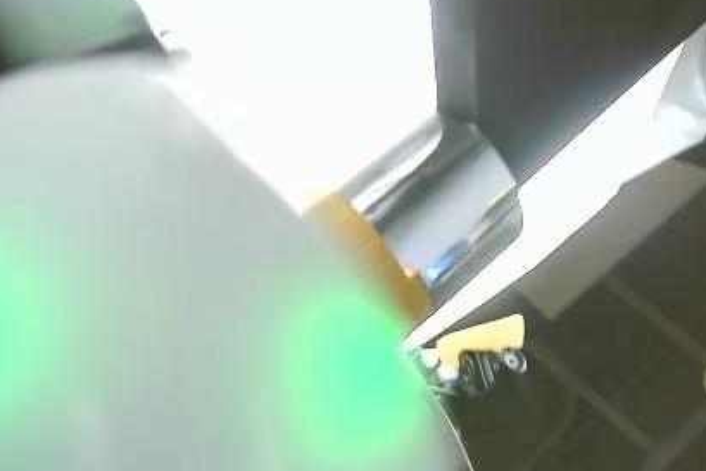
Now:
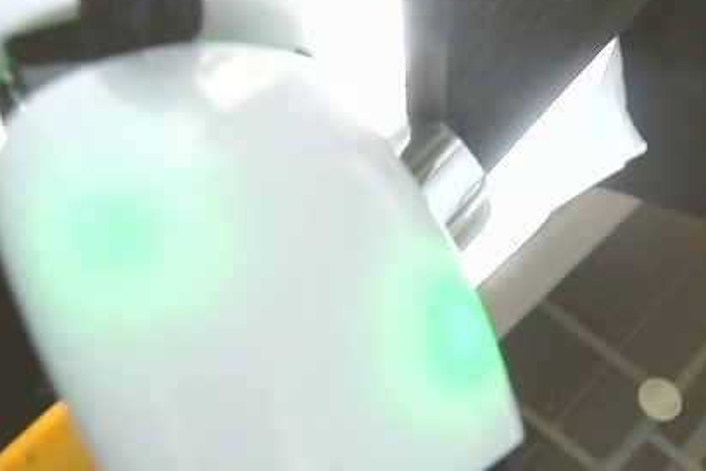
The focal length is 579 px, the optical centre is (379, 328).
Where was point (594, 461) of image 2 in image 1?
[651, 443]
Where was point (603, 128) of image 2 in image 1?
[679, 99]
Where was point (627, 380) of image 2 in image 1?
[693, 361]
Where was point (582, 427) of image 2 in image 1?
[641, 406]
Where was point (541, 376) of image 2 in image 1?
[600, 353]
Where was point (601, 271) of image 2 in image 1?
[671, 246]
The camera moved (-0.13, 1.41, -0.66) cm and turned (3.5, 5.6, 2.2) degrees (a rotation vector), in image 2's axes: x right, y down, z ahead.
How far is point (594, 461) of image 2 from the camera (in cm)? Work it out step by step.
Match in image 1: (651, 443)
Lens distortion: small
Without the rotation = (651, 443) rotated by (-3.5, -5.6, -2.2) degrees = (593, 466)
Parallax in y = 466 - 461 = 5 px, too small to triangulate
Depth by eye ≈ 235.3 cm
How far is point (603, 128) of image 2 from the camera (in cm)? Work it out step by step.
Match in image 1: (679, 99)
Lens distortion: too large to triangulate
Depth by eye ≈ 71.5 cm
